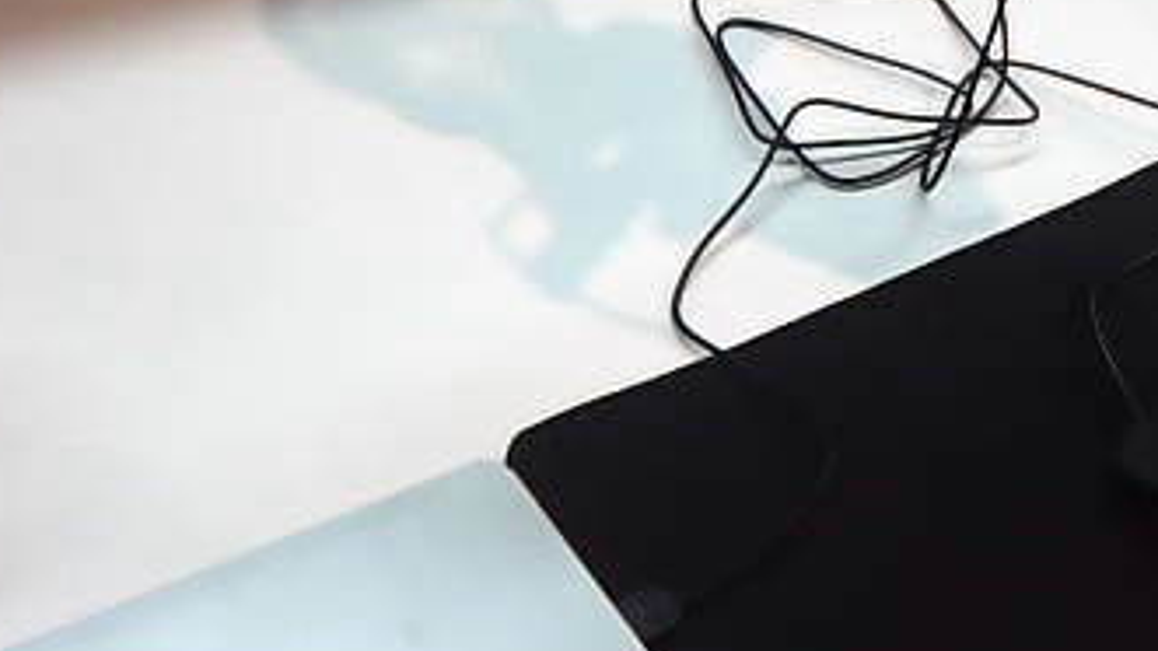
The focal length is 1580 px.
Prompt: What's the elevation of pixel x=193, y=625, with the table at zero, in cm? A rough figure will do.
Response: 2

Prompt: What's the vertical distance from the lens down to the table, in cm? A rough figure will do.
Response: 39

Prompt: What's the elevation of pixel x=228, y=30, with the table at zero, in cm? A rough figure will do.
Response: 0

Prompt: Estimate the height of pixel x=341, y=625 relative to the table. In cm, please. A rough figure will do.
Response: 2

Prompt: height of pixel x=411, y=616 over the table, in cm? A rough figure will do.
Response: 2

